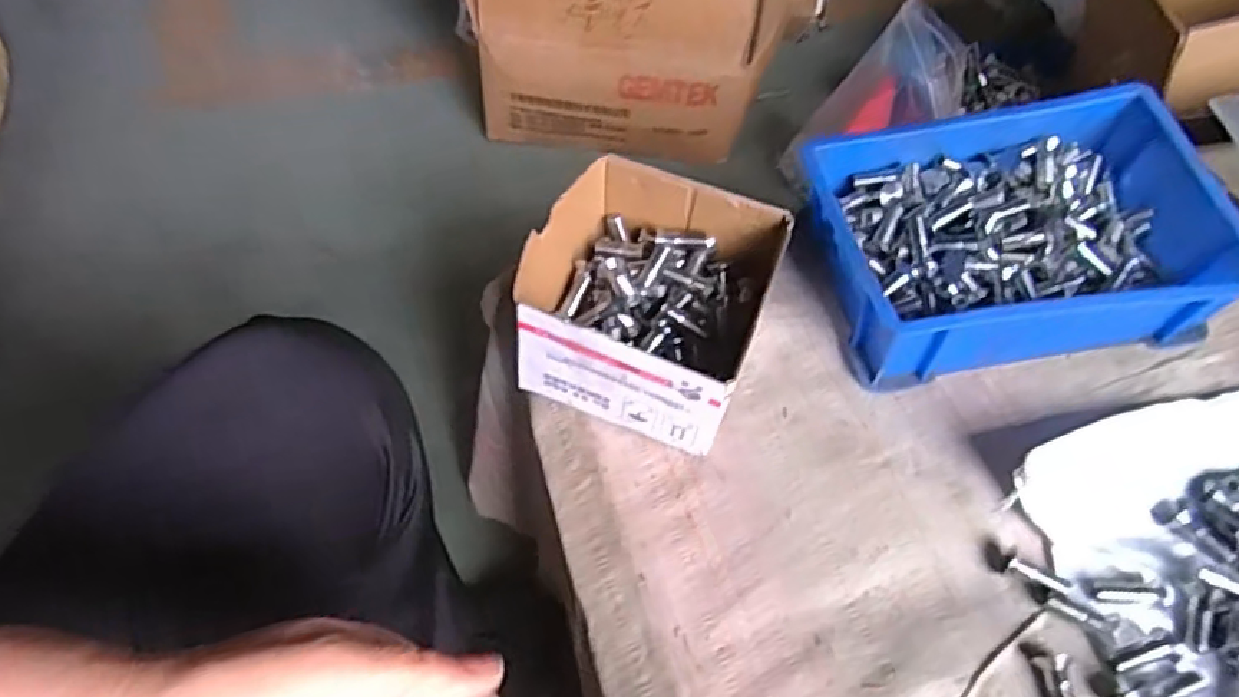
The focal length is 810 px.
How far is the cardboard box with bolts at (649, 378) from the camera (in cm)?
51.0
